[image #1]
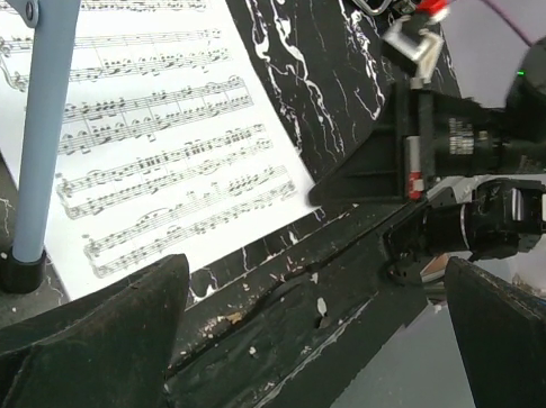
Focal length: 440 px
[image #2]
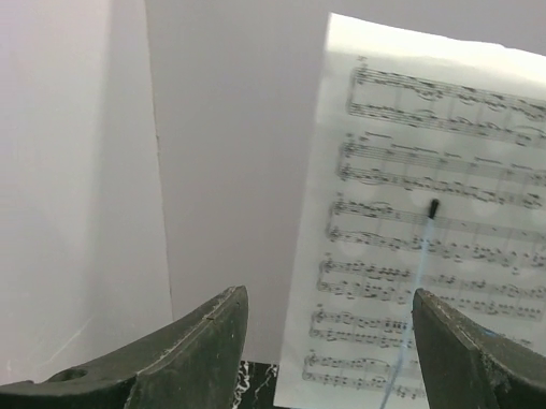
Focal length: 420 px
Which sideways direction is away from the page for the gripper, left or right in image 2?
left
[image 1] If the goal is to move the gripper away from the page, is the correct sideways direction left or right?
right
